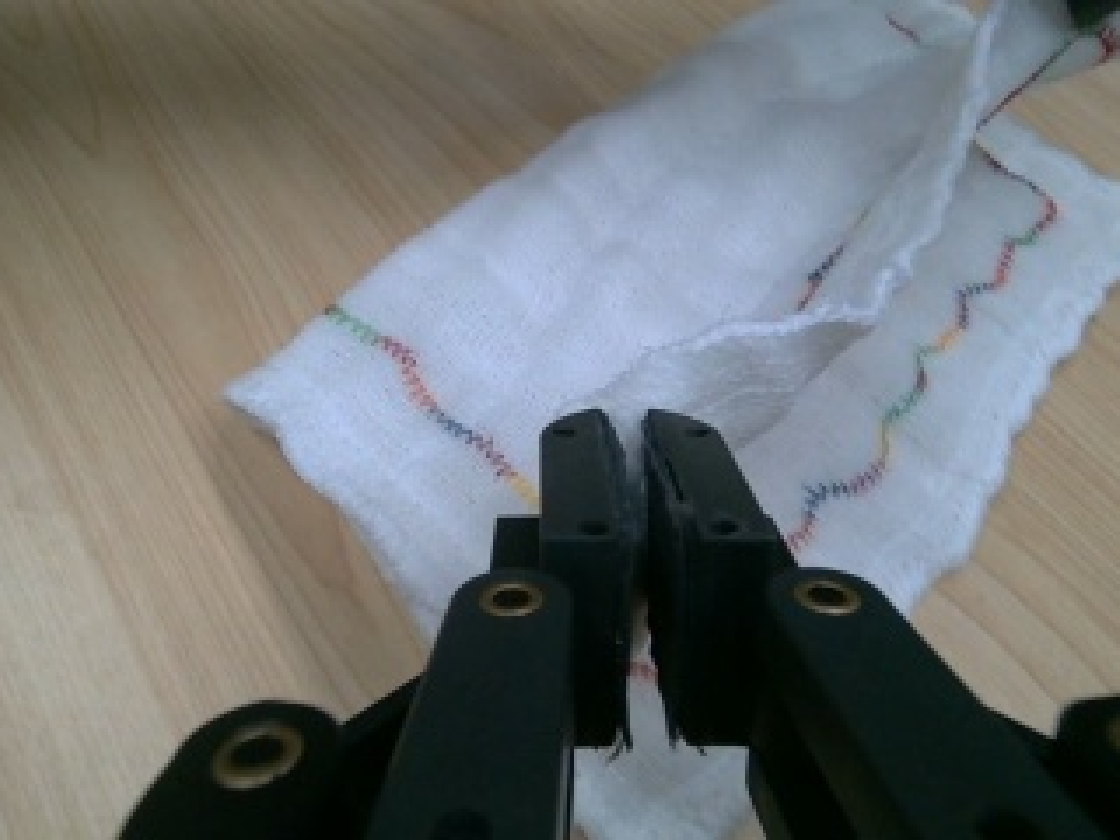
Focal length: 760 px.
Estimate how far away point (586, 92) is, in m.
0.245
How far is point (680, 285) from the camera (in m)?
0.201
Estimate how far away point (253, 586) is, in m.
0.154
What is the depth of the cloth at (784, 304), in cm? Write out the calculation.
Physical size ≈ 15.7 cm
Edges: (638, 95), (960, 557)
Size in the image = √((960 - 638)² + (557 - 95)²) = 563 px
Depth = focal length × physical size / size in the image = 760 × 15.7 / 563 = 21.2 cm
